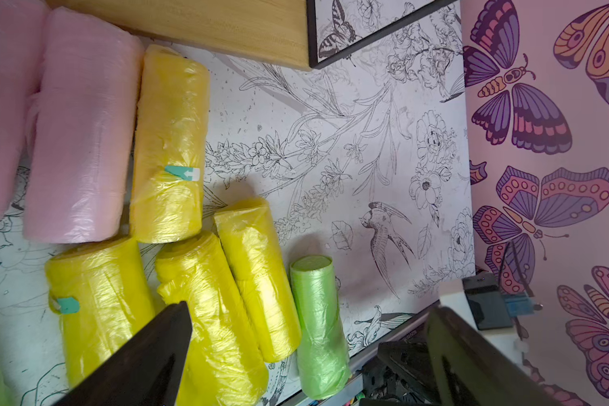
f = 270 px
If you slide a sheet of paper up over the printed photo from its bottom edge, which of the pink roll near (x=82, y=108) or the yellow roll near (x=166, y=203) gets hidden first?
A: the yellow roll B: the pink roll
A
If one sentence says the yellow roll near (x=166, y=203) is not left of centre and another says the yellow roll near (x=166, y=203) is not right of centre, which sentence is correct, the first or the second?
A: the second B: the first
A
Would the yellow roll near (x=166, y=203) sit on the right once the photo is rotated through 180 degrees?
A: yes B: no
A
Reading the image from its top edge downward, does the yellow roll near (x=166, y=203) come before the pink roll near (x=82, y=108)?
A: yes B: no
B
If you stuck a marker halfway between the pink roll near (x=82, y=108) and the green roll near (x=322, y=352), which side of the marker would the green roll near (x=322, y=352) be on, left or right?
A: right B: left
A
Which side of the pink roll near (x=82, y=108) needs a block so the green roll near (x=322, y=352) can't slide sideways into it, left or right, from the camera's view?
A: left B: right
B
